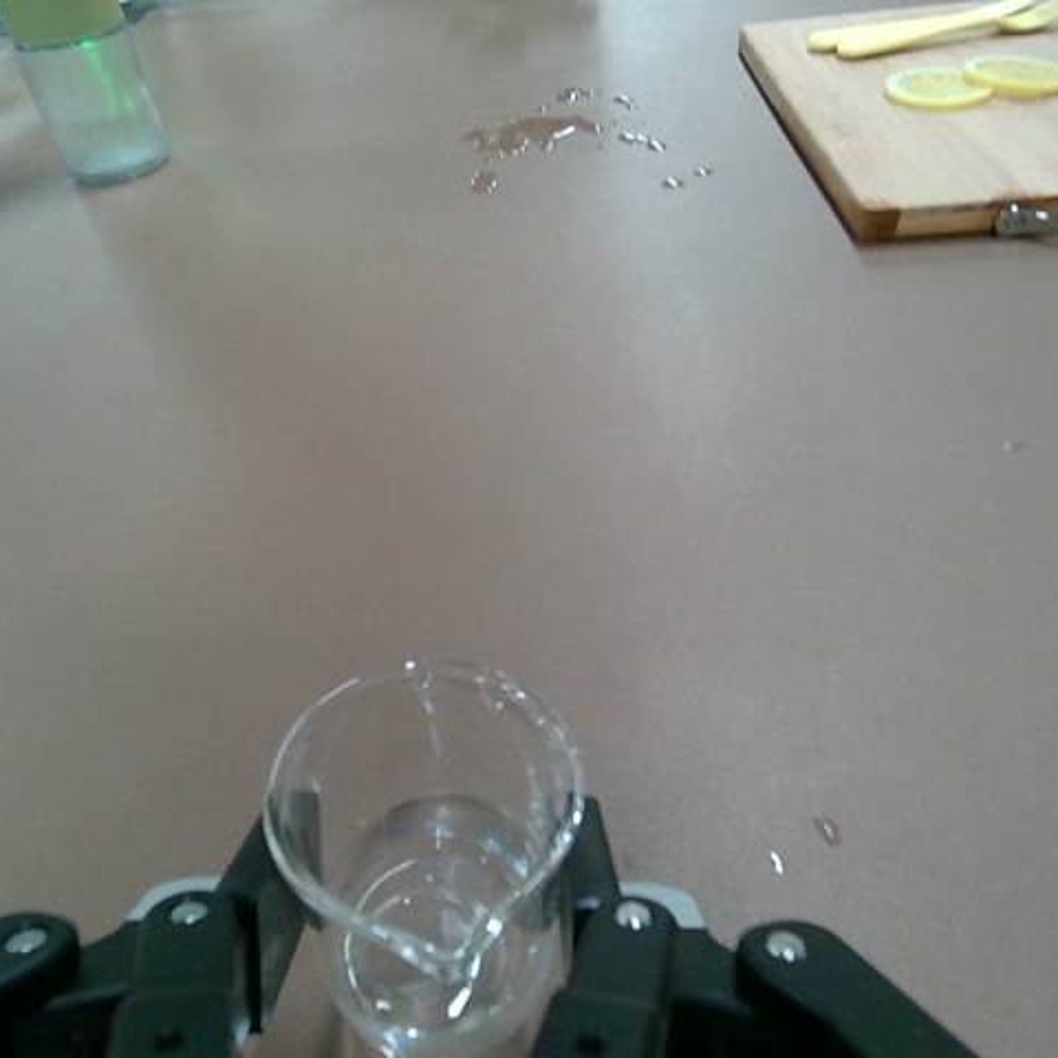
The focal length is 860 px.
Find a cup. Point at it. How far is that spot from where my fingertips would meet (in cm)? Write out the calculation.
Where the fingertips would meet: at (438, 843), depth: about 16.4 cm
Cup: at (424, 810), depth: about 18.4 cm
Forward = object depth - fingertip depth = 18.4 - 16.4 = 2.0 cm
Right of the fingertips: about -0.4 cm
Down from the fingertips: about 0.0 cm
Straight-line distance = sqrt(forward^2 + right^2 + down^2) = sqrt(2.0^2 + (-0.4)^2 + 0.0^2) = 2.0 cm
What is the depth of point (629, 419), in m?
0.32
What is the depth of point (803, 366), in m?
0.33
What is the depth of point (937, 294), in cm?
36.2
